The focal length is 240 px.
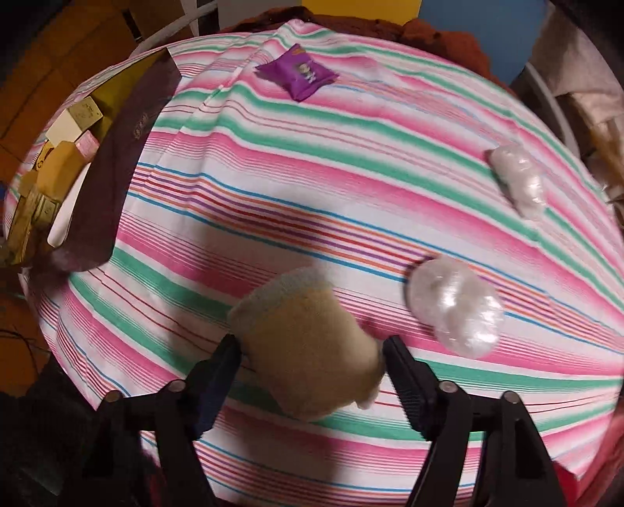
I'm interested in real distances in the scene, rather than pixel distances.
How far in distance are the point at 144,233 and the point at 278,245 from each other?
0.364 ft

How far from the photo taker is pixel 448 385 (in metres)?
0.07

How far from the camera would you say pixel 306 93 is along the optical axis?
0.19m

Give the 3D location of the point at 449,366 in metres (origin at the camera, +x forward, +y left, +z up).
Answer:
(0.134, -0.094, -0.063)

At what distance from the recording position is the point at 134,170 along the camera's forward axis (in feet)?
0.56

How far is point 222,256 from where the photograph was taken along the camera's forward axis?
0.15 metres

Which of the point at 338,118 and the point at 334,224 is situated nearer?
the point at 334,224

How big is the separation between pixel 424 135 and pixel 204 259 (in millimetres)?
213

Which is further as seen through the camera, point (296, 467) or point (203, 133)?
point (203, 133)

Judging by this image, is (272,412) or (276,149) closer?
(272,412)

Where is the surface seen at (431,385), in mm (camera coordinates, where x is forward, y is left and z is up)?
(73, -44, -41)

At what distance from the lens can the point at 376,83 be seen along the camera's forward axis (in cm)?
18.9

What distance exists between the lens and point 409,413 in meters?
0.08

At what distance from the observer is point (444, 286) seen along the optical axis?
0.379 ft

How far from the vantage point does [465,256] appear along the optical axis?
0.15 metres

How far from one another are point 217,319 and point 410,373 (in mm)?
116

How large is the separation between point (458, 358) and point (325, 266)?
0.11m

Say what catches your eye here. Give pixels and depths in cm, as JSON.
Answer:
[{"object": "striped tablecloth", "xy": [312, 195], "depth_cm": 16.3}, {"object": "purple packet", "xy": [300, 74], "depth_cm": 17.2}]
